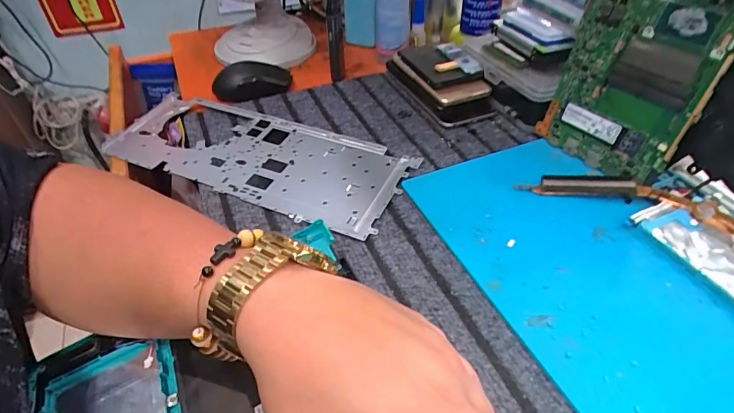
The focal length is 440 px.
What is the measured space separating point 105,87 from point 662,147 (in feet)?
4.820

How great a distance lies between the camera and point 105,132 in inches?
52.61

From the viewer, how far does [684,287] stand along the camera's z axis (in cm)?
33.5

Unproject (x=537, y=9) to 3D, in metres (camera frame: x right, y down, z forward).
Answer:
(0.195, -0.226, 0.499)

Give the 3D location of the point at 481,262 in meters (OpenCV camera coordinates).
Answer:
(0.093, 0.045, 0.354)

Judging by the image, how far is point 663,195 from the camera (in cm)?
39.3

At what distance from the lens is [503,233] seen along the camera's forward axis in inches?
14.84

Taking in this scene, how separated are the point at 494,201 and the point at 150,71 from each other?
658mm

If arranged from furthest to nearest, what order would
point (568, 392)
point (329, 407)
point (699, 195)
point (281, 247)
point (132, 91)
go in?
1. point (132, 91)
2. point (699, 195)
3. point (568, 392)
4. point (281, 247)
5. point (329, 407)

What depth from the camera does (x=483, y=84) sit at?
0.526 m

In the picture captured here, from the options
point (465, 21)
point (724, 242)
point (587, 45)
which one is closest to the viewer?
point (724, 242)

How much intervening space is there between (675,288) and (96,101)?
1.498 meters

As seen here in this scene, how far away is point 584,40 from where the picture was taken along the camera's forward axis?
1.414 ft

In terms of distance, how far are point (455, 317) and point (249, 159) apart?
28.0cm

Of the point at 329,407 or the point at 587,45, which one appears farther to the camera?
the point at 587,45

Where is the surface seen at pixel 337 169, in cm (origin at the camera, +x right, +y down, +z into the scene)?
(-3.0, -3.8, 45.1)

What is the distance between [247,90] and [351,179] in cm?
24.3

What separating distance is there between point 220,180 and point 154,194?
131 millimetres

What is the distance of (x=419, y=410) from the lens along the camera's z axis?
7.26 inches

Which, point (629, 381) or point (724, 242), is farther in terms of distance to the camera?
point (724, 242)

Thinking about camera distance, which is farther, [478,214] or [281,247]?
[478,214]

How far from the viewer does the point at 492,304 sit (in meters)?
0.329

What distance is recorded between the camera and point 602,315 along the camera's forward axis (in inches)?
12.47
